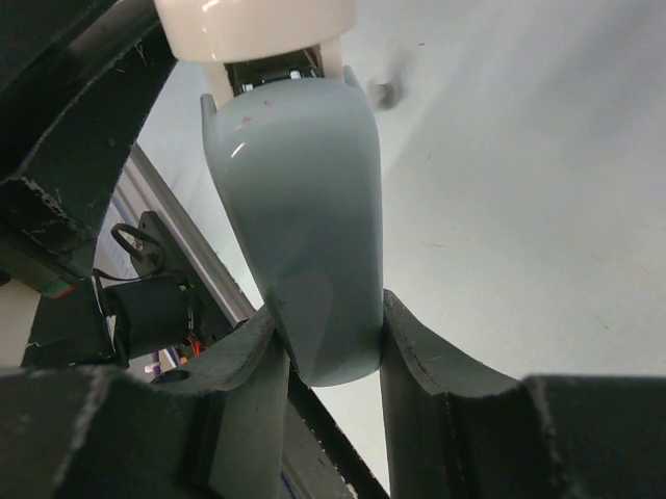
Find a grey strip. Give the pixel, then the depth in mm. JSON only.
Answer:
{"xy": [383, 94], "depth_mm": 223}

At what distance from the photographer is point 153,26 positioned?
115 millimetres

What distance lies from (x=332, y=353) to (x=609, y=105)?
0.14 m

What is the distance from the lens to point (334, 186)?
75 mm

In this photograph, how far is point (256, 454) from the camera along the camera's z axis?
80 mm

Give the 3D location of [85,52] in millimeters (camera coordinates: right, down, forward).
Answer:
(-66, -52, 105)

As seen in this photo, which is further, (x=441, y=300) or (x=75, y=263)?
(x=441, y=300)

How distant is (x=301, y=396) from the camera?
0.30m

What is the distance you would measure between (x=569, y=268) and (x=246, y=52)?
0.536 feet

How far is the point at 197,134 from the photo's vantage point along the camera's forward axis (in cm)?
34.4

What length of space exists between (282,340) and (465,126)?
0.14 metres

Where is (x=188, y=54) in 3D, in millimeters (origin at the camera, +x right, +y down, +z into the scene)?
(-24, -32, 65)

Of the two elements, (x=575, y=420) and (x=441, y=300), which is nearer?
(x=575, y=420)

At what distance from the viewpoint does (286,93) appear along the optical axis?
68 mm

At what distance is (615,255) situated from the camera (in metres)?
0.16

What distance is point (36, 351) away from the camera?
0.26 metres

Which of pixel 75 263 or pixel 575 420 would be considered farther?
pixel 75 263

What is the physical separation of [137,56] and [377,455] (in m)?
0.24
